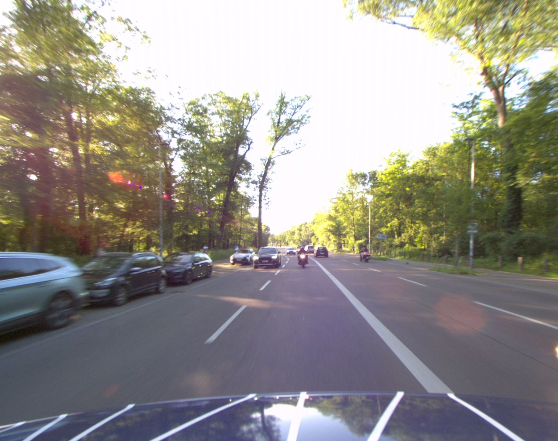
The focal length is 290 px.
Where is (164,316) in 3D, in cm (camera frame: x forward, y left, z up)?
(754, 294, -251)

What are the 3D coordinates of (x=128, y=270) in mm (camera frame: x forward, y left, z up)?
(9185, 4576, -1565)

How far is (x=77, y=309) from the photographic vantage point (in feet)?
22.2

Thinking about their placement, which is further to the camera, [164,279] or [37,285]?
[164,279]

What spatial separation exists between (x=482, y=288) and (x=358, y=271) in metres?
7.79

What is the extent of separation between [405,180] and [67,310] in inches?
1821

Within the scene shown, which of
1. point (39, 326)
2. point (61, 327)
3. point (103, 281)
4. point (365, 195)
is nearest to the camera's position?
point (39, 326)

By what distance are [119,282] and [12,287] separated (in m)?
3.09

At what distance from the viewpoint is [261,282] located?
13.8 m

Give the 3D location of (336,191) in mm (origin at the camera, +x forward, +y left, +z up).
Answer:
(67508, -14023, 6733)

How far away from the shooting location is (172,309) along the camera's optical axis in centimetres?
842

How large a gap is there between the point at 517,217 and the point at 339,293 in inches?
731

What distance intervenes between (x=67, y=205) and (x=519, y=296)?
1063 inches

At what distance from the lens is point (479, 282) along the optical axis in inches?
449

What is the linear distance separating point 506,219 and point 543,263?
6.85 m

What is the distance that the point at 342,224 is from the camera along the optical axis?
195 ft

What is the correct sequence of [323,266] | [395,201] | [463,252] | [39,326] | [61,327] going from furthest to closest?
1. [395,201]
2. [463,252]
3. [323,266]
4. [61,327]
5. [39,326]

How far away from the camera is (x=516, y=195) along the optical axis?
64.3 ft

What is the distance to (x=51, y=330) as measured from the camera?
6028 mm

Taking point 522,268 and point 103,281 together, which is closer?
point 103,281

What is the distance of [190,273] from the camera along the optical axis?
538 inches

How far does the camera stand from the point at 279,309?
7658 mm

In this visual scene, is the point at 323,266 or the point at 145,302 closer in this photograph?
the point at 145,302
